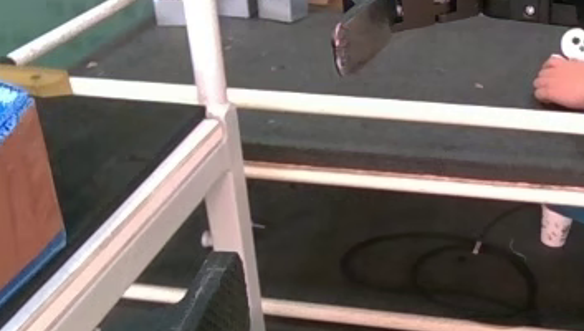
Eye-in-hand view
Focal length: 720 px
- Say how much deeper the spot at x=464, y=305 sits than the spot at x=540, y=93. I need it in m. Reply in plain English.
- The spot at x=464, y=305 is farther from the camera than the spot at x=540, y=93 by 0.2 meters.
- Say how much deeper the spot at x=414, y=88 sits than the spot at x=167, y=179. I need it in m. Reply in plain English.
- The spot at x=414, y=88 is farther from the camera than the spot at x=167, y=179 by 0.7 meters.
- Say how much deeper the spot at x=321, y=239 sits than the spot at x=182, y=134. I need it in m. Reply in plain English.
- The spot at x=321, y=239 is farther from the camera than the spot at x=182, y=134 by 0.9 meters.
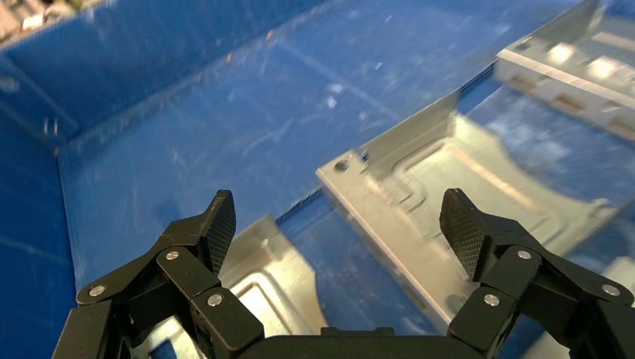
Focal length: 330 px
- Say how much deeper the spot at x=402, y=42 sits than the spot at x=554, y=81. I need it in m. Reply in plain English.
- The spot at x=402, y=42 is farther from the camera than the spot at x=554, y=81 by 0.1 meters.
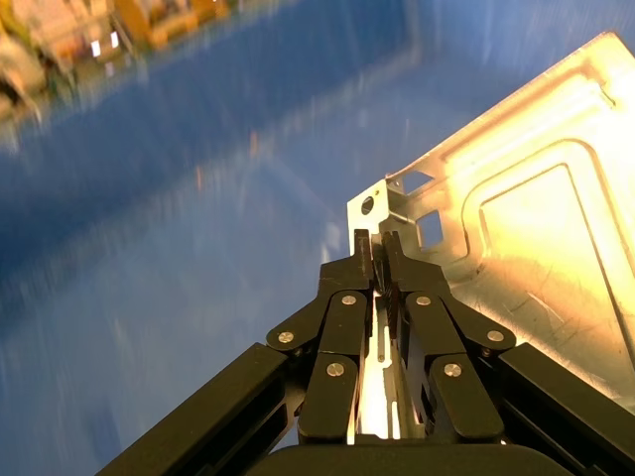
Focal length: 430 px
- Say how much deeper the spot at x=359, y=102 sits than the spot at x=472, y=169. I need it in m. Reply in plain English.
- The spot at x=359, y=102 is farther from the camera than the spot at x=472, y=169 by 0.2 meters.
